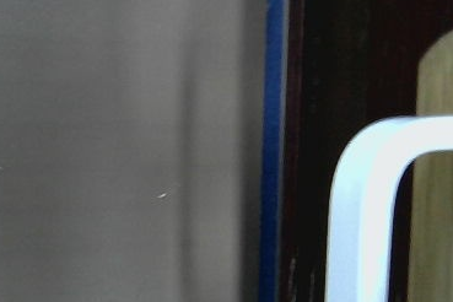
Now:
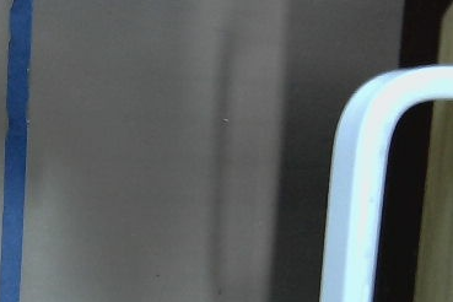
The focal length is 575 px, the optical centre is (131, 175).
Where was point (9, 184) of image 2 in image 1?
out of view
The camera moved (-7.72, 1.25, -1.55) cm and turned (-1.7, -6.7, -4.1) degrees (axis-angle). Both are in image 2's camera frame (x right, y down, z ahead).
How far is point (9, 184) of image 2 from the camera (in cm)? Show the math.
Match in image 1: out of view, so can't triangulate
Estimated depth: about 27.7 cm
